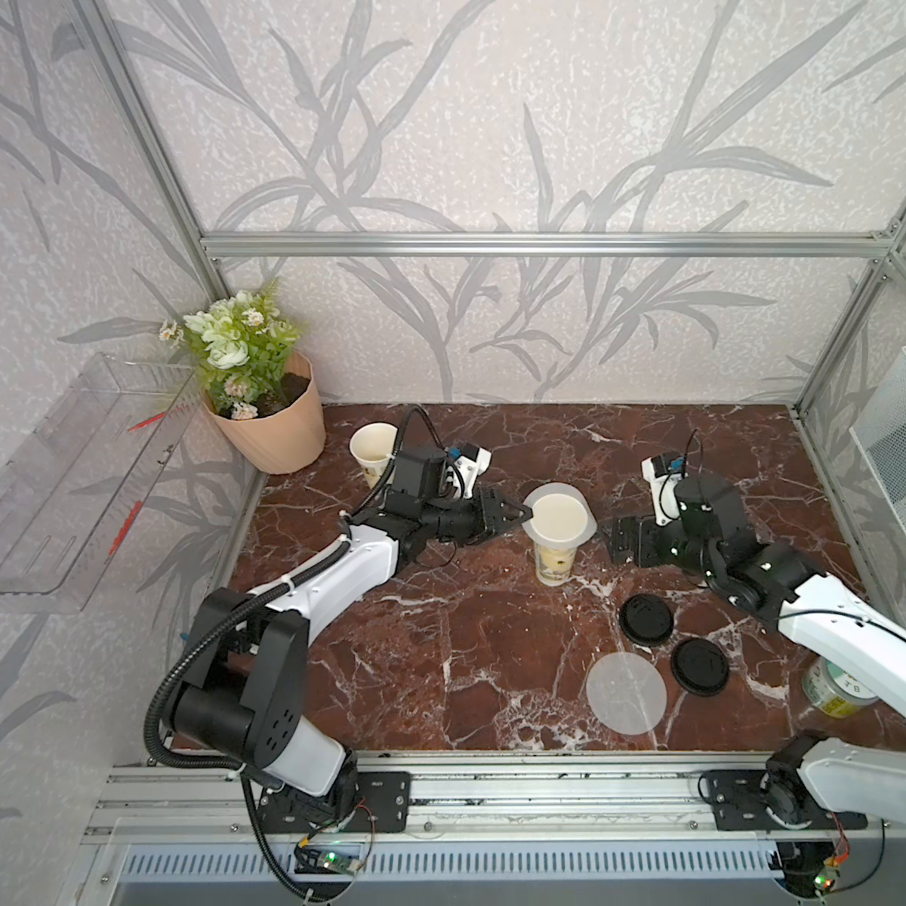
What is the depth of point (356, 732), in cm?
81.2
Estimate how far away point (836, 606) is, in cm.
51.9
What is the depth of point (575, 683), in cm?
85.8
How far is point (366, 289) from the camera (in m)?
1.050
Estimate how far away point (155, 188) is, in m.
0.860
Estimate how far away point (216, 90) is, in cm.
79.2
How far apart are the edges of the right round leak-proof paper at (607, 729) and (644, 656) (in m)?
0.123
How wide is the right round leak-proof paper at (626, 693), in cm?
11.8
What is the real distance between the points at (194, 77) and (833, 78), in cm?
90.6
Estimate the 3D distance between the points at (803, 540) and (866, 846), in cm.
46.5
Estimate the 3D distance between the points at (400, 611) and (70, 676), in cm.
43.8
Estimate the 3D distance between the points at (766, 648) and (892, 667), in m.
0.452
